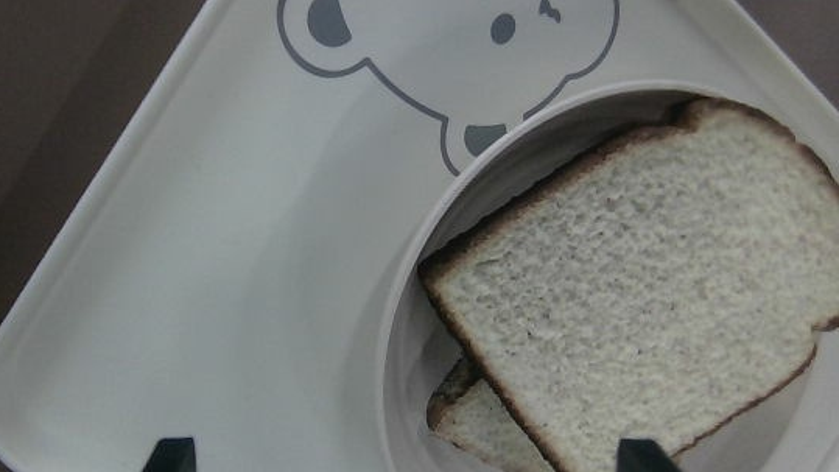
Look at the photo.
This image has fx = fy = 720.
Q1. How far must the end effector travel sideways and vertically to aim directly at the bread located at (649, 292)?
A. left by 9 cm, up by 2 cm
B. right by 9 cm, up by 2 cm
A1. B

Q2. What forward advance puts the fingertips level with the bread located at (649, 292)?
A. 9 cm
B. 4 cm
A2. A

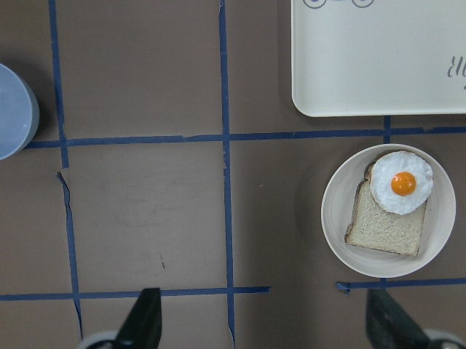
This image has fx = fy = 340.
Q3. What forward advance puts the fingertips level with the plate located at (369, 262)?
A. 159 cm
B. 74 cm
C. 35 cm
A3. C

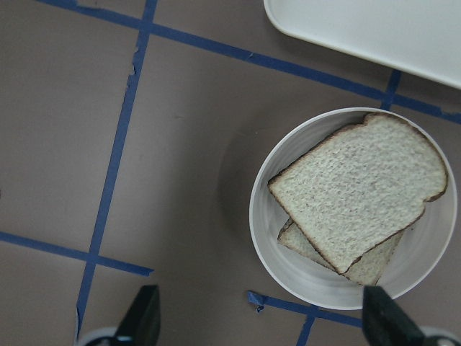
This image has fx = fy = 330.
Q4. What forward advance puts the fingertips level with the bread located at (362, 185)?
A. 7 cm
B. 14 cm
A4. B

